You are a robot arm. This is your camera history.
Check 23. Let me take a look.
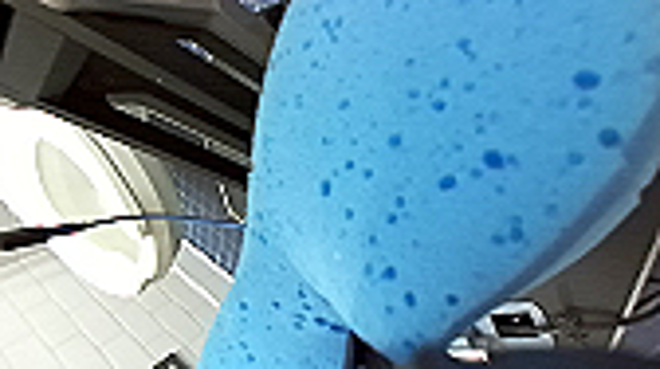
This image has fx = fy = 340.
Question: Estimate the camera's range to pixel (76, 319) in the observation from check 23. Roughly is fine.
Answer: It's 102 cm away.

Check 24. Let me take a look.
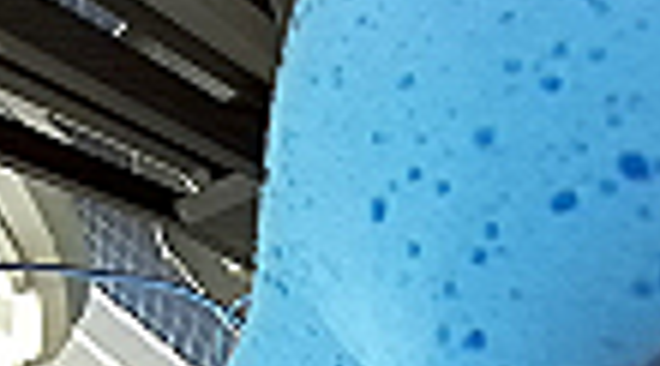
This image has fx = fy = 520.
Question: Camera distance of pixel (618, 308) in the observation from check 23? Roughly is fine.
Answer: 32 cm from the camera.

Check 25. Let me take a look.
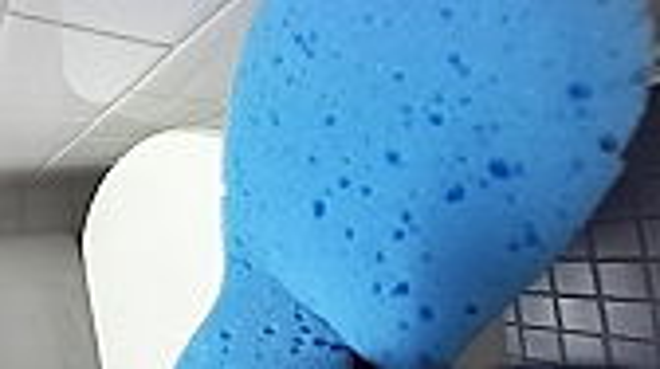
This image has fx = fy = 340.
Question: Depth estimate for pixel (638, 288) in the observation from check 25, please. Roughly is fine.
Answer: Pixel (638, 288) in the observation from check 25 sits about 41 cm away.

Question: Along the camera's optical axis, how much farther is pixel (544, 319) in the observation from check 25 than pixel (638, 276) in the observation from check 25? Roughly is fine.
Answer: Pixel (544, 319) in the observation from check 25 is 7 cm farther back.

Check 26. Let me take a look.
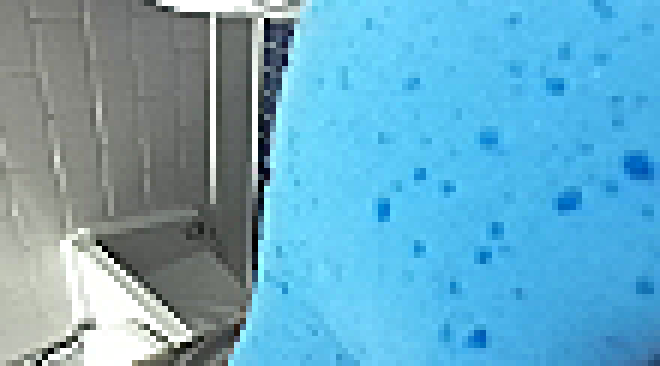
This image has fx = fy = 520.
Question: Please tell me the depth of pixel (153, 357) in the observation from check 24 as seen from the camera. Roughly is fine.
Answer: Around 123 cm.

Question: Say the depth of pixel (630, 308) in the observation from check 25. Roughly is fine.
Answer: Looks like 42 cm.

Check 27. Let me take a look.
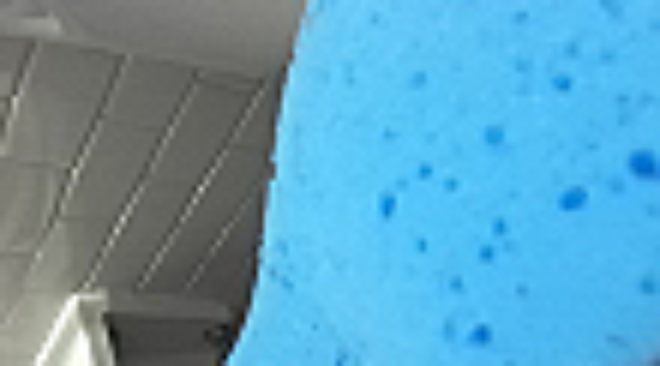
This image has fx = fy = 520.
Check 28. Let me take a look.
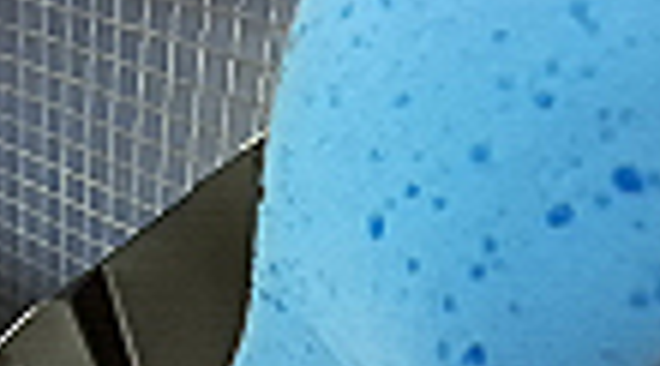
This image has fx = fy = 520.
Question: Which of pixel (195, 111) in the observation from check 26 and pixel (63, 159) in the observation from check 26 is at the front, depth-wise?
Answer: Pixel (63, 159) in the observation from check 26 is in front.

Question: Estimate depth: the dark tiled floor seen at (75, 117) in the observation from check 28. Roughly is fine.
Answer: Its depth is about 88 cm.

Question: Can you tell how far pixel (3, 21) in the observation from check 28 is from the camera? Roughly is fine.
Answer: The depth is 91 cm.

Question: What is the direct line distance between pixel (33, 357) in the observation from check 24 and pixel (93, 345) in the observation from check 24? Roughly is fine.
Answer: Somewhere around 62 cm.

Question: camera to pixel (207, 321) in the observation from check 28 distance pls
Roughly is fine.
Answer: Roughly 46 cm.

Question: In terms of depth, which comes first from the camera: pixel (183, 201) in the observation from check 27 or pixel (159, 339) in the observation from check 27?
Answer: Closer: pixel (183, 201) in the observation from check 27

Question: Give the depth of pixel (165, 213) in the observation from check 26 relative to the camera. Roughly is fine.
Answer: Close to 117 cm.

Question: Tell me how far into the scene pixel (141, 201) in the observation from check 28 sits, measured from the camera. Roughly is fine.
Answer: Pixel (141, 201) in the observation from check 28 sits about 84 cm away.

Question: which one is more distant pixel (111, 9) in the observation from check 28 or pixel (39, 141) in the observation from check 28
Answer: Pixel (39, 141) in the observation from check 28 is farther.

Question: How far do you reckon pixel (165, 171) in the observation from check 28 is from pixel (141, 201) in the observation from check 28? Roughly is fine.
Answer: Estimated: 8 cm.

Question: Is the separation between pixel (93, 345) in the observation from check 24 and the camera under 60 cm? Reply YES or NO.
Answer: NO

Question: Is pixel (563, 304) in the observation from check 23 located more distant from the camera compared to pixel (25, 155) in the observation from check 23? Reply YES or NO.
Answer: NO

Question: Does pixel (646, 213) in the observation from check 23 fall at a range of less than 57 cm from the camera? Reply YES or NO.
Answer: YES

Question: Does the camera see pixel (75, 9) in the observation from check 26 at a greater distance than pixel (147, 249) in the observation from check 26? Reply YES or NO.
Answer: NO

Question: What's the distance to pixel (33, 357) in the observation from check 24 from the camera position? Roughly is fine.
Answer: Looks like 66 cm.

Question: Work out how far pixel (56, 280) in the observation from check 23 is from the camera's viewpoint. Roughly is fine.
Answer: It's about 109 cm away.

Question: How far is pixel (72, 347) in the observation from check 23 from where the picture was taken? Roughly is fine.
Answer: Close to 96 cm.

